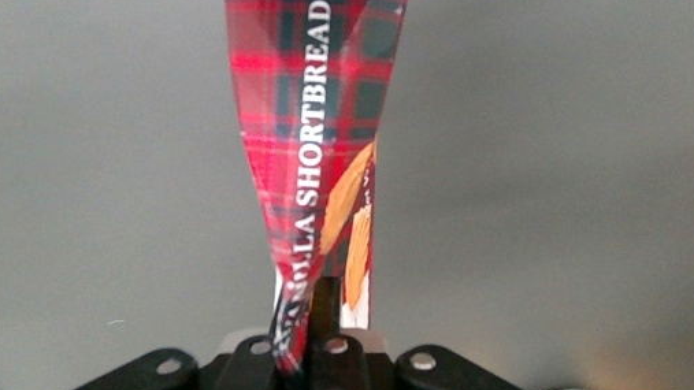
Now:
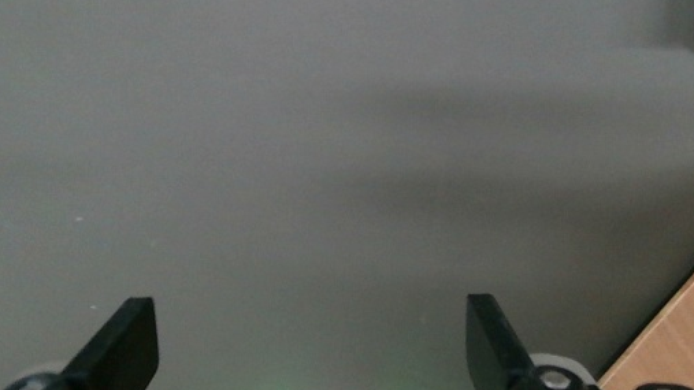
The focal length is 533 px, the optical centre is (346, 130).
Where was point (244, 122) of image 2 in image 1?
[428, 148]
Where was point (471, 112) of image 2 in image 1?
[633, 78]
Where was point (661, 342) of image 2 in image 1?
out of view
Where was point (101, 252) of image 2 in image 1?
hidden
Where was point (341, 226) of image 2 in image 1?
[532, 212]
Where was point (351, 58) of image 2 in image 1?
[515, 63]
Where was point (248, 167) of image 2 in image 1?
[439, 186]
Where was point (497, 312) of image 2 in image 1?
on the gripper
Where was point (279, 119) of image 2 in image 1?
[460, 136]
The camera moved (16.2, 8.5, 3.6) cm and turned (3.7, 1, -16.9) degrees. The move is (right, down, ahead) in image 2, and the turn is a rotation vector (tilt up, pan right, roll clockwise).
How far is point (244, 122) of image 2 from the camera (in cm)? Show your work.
Same point in image 1: (428, 148)
Lens distortion: small
With the camera's turn undone = (428, 148) rotated by (-3.7, -1, 16.9) degrees = (405, 204)
Disparity in x = 405 − 244 = 161 px
Pixels from centre = 405 − 346 = 59 px
Depth = (focal length × move right − pixels from centre × move ahead) ÷ disparity = (533 × 16.2 − 59 × 3.6) ÷ 161 = (8634.6 − 212.4) ÷ 161 = 8422.2 ÷ 161 = 52.3 cm
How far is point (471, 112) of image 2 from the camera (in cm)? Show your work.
Same point in image 1: (633, 78)
Lens distortion: small
With the camera's turn undone = (633, 78) rotated by (-3.7, -1, 16.9) degrees = (619, 196)
Disparity in x = 619 − 471 = 148 px
Pixels from centre = 619 − 346 = 273 px
Depth = (focal length × move right − pixels from centre × move ahead) ÷ disparity = (533 × 16.2 − 273 × 3.6) ÷ 148 = (8634.6 − 982.8) ÷ 148 = 7651.8 ÷ 148 = 51.7 cm
